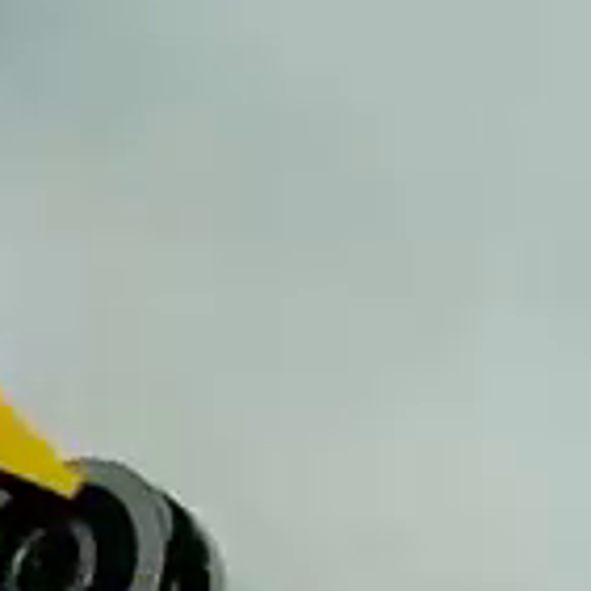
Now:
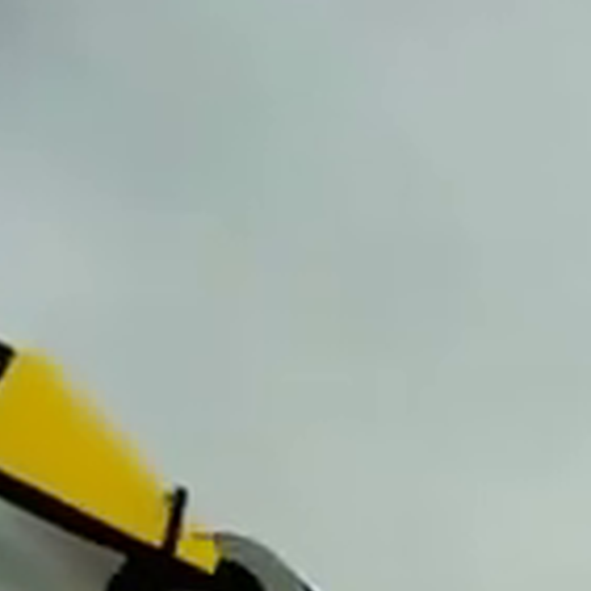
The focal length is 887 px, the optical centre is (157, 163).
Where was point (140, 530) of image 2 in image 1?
[9, 462]
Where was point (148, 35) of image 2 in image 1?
out of view
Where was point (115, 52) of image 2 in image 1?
[16, 18]
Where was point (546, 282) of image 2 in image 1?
[437, 195]
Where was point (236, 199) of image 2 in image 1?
[130, 146]
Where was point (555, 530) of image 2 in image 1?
[458, 450]
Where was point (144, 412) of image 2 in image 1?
[47, 368]
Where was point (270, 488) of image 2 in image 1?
[168, 431]
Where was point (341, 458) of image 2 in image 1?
[237, 395]
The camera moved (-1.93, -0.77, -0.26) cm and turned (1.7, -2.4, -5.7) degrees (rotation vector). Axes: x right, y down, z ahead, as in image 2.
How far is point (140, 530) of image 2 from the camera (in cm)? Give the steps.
Same point in image 1: (9, 462)
Lens distortion: too large to triangulate
Depth by eye ≈ 13.6 cm
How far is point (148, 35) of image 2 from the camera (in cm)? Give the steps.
Same point in image 1: out of view, so can't triangulate
Depth by eye ≈ 34.8 cm
